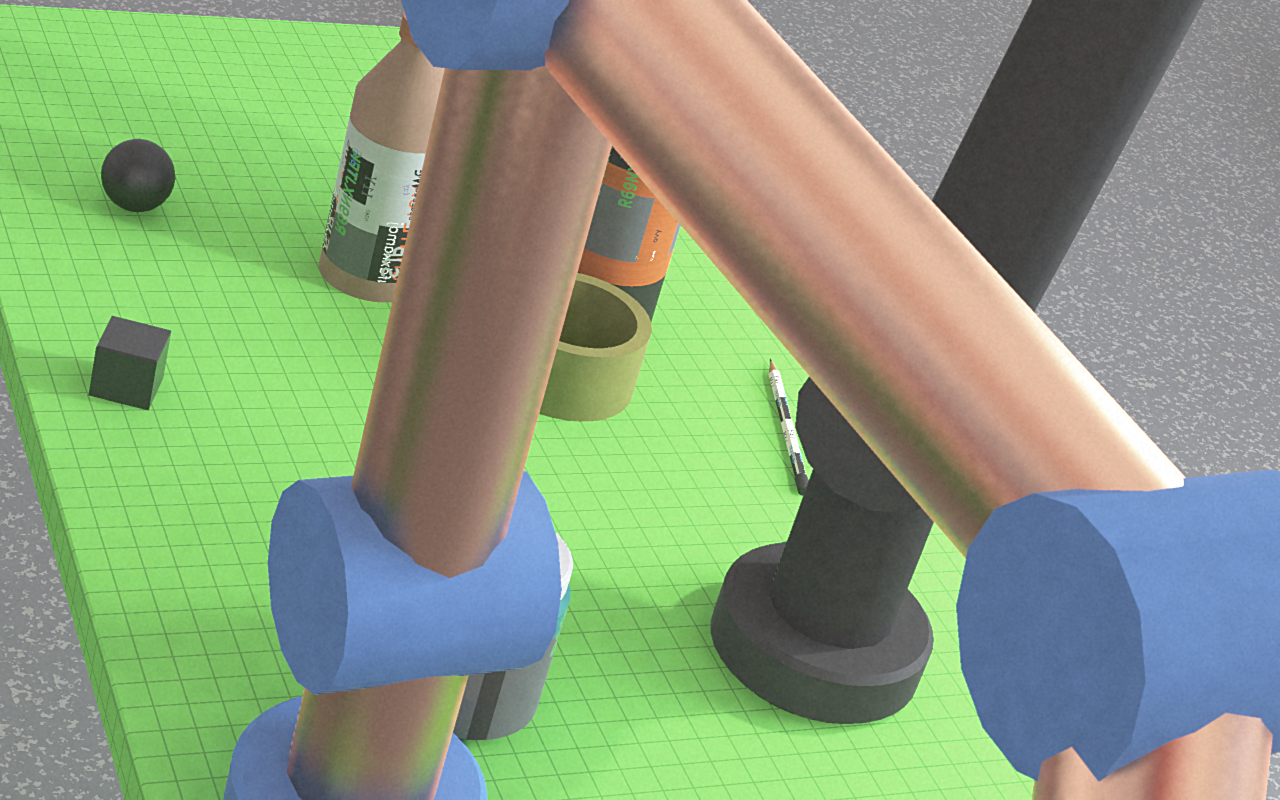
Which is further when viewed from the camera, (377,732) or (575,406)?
(575,406)

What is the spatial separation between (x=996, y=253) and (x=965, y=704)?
301 mm

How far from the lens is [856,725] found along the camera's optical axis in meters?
1.305

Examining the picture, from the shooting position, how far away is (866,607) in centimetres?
128.5

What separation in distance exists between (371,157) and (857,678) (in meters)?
0.448

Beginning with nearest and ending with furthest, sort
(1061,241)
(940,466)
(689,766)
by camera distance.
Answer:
(940,466) → (1061,241) → (689,766)

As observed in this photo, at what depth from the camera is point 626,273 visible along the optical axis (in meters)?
1.538

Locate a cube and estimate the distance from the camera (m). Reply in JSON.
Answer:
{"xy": [129, 362], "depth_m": 1.360}

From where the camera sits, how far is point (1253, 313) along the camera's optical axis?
3210mm

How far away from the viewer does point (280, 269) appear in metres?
1.534

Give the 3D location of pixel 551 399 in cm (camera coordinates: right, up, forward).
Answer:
(-5.3, 0.0, 146.7)

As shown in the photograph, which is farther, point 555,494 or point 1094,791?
point 555,494

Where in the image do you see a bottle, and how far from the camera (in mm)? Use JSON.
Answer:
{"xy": [380, 172], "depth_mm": 1479}

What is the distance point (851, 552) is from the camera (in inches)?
49.83

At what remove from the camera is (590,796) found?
1.208 m

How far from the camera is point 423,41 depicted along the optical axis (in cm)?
90.5

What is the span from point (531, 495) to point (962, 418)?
322mm

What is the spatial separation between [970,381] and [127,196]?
0.863 metres

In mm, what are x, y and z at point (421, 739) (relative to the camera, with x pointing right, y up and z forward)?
(-97, -150, 1080)
